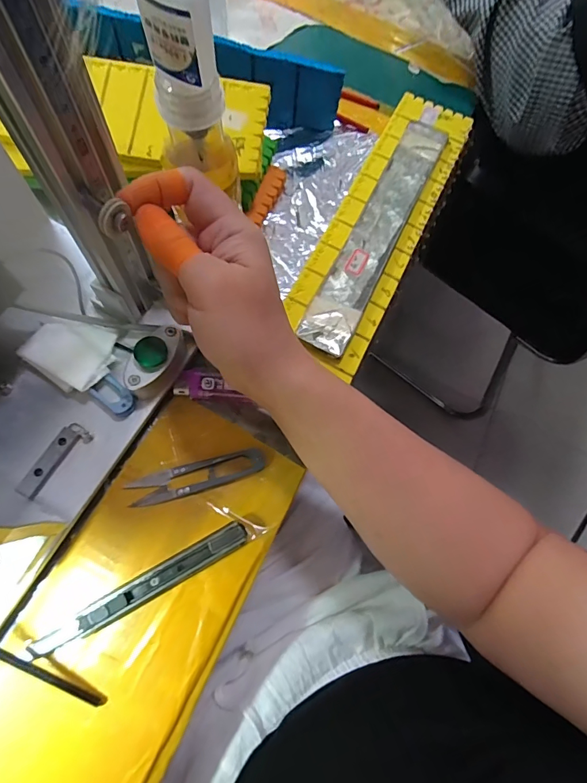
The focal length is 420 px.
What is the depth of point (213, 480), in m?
0.318
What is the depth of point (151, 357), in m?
0.302
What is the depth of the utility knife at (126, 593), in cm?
29.0
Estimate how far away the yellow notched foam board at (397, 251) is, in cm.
39.3
